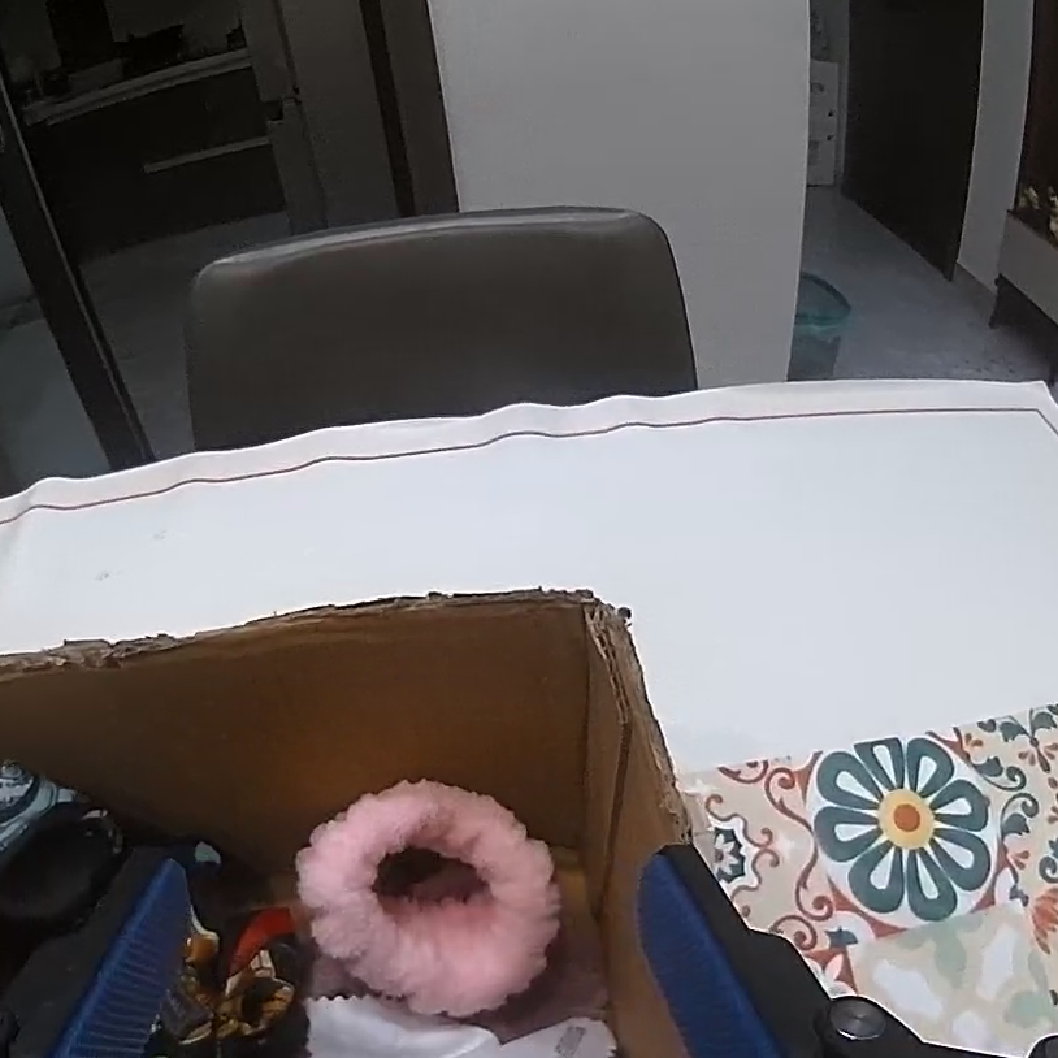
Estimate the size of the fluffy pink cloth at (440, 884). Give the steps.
Physical span ≈ 7.1 cm
Edge pixels: (364, 983), (501, 806)
Span in pixels = sqrt((501 - 364)^2 + (983 - 806)^2) = 224 px
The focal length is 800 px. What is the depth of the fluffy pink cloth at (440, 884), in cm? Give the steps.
Distance from the camera = focal length * physical span / span in pixels = 800 * 7.1 / 224 = 25.4 cm
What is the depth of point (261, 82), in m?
1.205
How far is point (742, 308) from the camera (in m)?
1.279
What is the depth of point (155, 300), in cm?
261.0
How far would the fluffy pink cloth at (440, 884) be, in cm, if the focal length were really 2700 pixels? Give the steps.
Distance from the camera = focal length * physical span / span in pixels = 2700 * 7.1 / 224 = 85.6 cm
